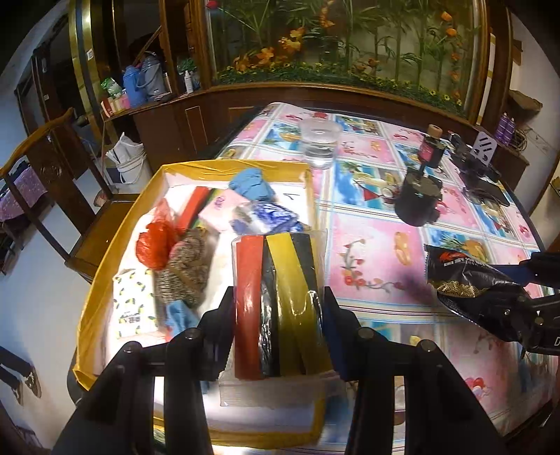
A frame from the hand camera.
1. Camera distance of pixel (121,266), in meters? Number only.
0.203
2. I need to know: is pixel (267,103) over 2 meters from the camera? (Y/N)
N
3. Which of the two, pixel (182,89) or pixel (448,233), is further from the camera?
pixel (182,89)
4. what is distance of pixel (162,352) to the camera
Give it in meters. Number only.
0.067
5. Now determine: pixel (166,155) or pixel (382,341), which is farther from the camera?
pixel (166,155)
